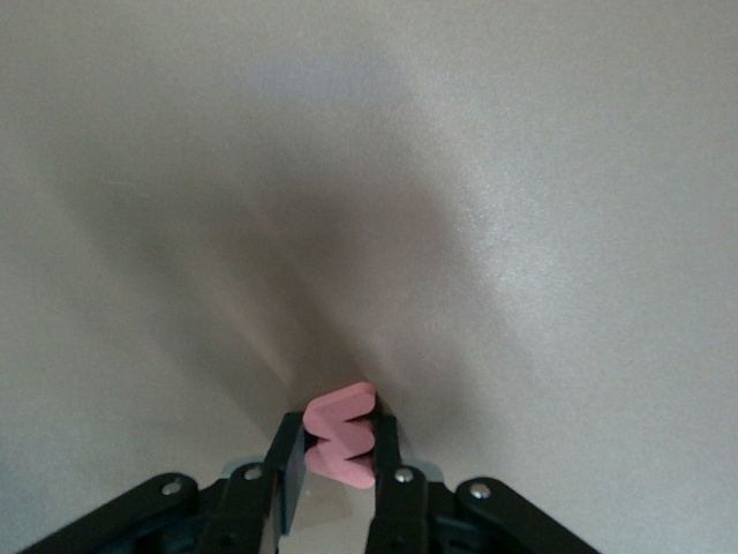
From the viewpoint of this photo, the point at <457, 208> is 145 mm away.
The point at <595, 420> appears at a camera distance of 156 mm.
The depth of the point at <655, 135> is 139 mm.
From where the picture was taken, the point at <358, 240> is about 147 mm away.
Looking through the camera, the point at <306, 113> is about 141 mm away.
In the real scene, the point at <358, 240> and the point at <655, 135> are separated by 100 mm, point to point.
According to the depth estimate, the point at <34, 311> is 155 mm from the camera.
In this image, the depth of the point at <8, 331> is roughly 157 mm.
